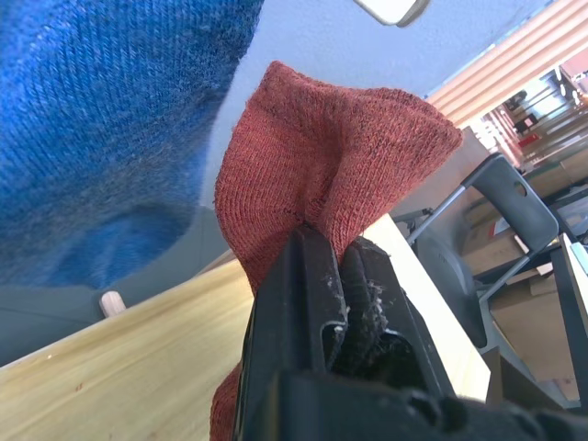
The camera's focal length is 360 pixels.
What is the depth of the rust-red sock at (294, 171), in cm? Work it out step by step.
True span ≈ 5.9 cm
Opposite edges: (225, 235), (384, 88)
Span in pixels = √((384 - 225)² + (235 - 88)²) = 217 px
Distance from the camera = focal length × true span / span in pixels = 360 × 5.9 / 217 = 9.8 cm
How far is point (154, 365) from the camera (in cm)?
22.8
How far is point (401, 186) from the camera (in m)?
0.09
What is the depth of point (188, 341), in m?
0.25
